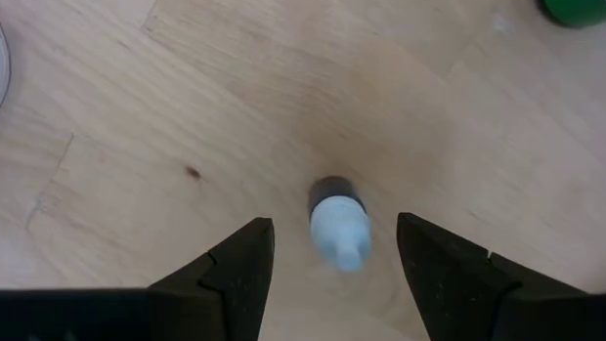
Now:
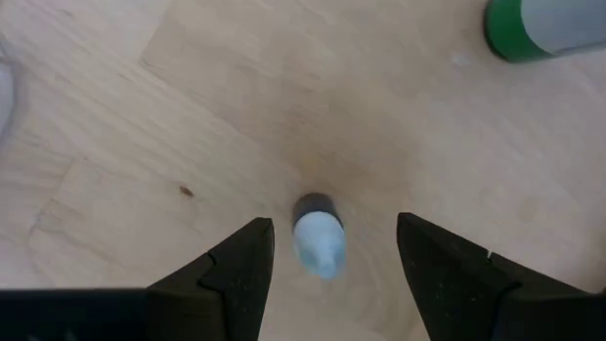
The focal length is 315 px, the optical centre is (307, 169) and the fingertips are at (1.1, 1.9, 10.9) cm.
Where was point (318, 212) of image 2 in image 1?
[337, 197]
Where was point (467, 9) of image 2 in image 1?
out of view
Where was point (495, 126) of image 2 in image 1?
[541, 103]
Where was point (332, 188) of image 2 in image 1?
[353, 170]
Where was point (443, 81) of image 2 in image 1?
[483, 51]
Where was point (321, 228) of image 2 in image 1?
[341, 215]
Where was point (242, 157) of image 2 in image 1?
[254, 135]
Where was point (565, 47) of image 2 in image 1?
out of view
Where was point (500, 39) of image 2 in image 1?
[556, 0]
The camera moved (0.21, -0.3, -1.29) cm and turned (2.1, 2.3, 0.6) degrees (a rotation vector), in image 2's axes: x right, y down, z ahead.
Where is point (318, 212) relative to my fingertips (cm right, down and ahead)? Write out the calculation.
Same point in image 1: (337, 197)
Lens distortion: small
Corrected for the turn = (337, 197) rotated by (-2.1, -2.3, -0.6) degrees = (325, 208)
Shift in x = 325 - 318 = 7 px, too small to triangulate
Depth: about 11.5 cm
Right of the camera = (x - centre x) * depth / focal length = (318 - 307) * 11.5 / 315 = 0.4 cm
Down from the camera = (y - centre y) * depth / focal length = (212 - 169) * 11.5 / 315 = 1.6 cm
Offset = (right, down, depth) - fingertips = (0.4, 1.6, 11.5) - (1.1, 1.9, 10.9) = (-0.7, -0.3, 0.6) cm
If I closed now, would that point be between the fingertips? maybe
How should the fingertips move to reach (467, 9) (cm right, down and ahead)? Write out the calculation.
Same point in image 1: out of view, so can't triangulate
Depth: about 12.6 cm
Right of the camera = (x - centre x) * depth / focal length = (467 - 307) * 12.6 / 315 = 6.4 cm
Down from the camera = (y - centre y) * depth / focal length = (9 - 169) * 12.6 / 315 = -6.4 cm
Offset = (right, down, depth) - fingertips = (6.4, -6.4, 12.6) - (1.1, 1.9, 10.9) = (5.3, -8.3, 1.7) cm
If I closed now, would that point be between the fingertips? no
